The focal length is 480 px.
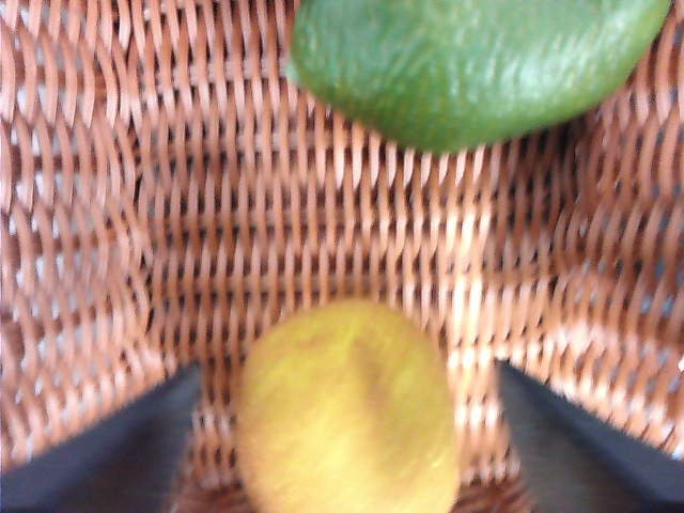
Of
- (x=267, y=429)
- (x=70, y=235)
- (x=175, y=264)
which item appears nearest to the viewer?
(x=267, y=429)

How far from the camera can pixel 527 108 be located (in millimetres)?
103

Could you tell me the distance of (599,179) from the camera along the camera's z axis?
0.424 ft

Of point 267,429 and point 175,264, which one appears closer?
point 267,429

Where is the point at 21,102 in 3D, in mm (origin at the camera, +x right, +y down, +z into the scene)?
(-82, -39, 122)

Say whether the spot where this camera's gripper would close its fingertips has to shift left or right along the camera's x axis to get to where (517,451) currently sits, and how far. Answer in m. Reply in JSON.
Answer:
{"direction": "right", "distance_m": 0.036}

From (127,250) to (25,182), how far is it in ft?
0.116

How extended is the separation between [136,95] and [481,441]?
0.508ft

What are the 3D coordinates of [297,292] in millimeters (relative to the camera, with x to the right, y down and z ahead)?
(-17, 11, 157)

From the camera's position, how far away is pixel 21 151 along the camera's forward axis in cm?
12.3

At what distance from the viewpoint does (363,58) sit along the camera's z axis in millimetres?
102

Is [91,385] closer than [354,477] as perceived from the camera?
No

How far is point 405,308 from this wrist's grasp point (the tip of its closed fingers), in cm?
4.0

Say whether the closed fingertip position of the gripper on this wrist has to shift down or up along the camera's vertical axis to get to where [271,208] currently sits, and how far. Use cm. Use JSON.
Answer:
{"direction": "up", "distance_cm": 4.5}

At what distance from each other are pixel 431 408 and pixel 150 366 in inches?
3.77

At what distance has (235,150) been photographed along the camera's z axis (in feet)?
0.488

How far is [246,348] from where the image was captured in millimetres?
160

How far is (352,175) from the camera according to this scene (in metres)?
0.150

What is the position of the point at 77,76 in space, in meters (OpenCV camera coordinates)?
(-0.075, -0.050, 0.134)

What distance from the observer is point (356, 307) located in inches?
4.65

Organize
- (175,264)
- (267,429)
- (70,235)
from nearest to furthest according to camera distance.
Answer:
(267,429), (70,235), (175,264)

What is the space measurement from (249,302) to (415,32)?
3.81 inches

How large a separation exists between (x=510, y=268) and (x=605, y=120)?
0.049 m

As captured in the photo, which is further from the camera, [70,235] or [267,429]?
[70,235]

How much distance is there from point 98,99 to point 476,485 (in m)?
0.169

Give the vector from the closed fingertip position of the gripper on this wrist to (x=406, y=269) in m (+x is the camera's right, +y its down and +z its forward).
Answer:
(0.017, -0.026, 0.031)

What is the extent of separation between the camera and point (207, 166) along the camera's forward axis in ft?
0.502
